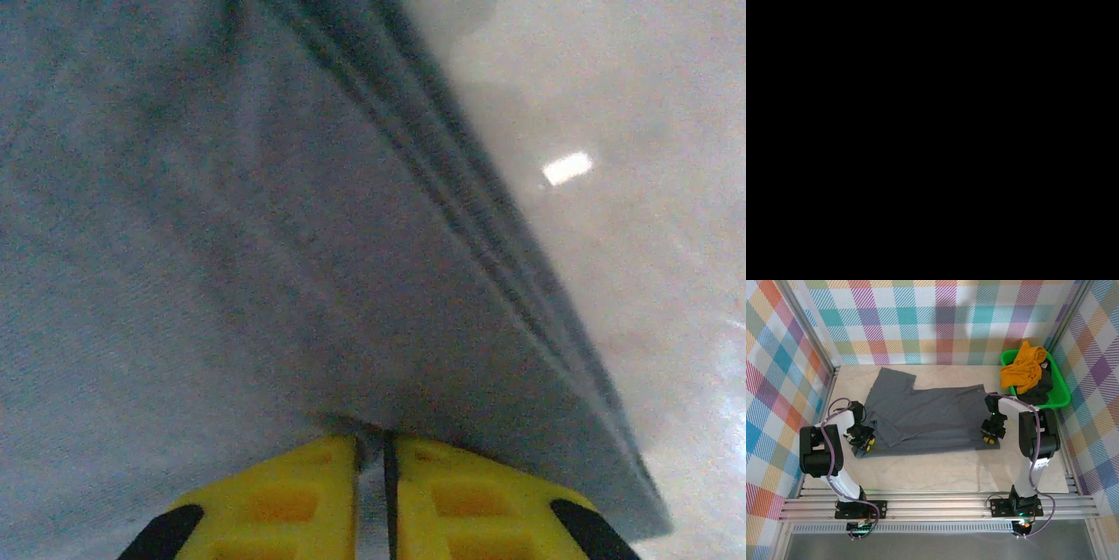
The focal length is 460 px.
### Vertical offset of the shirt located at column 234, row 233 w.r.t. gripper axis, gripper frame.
5.1cm up

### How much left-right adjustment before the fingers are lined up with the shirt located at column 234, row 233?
1.9cm to the left

